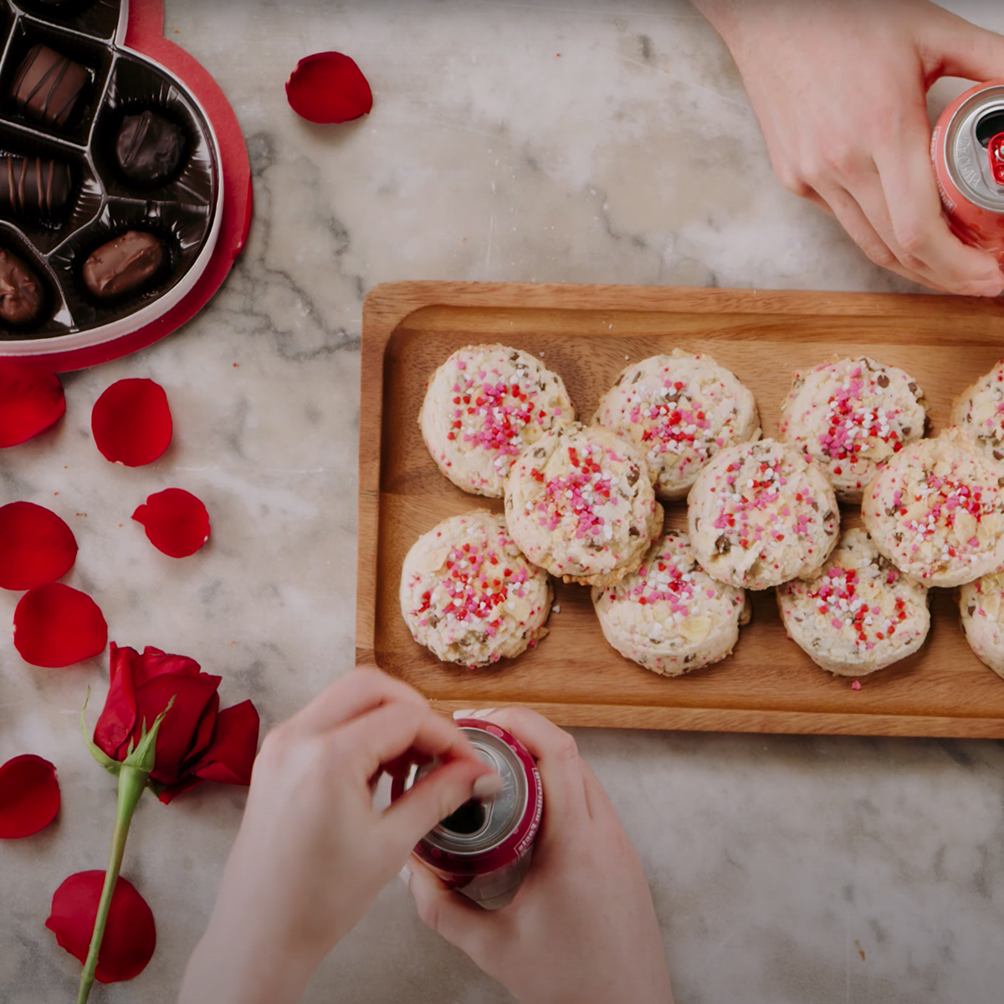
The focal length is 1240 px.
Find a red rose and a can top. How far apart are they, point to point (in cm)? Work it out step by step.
Red rose: at (182, 726), depth ≈ 61.9 cm
Can top: at (484, 812), depth ≈ 50.1 cm
Gap in the image plane ≈ 15.3 cm
Depth gap = 61.9 − 50.1 = 11.8 cm
Total distance = √(gap in the image plane² + depth gap²) = √(15.3² + 11.8²) = 19.3 cm
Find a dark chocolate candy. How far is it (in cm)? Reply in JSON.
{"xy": [49, 85], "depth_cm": 63.4}
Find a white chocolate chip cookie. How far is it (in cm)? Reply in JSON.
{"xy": [678, 415], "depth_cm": 61.0}
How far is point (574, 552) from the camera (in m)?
0.59
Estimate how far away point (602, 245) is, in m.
0.68
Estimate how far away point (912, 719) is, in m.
0.62
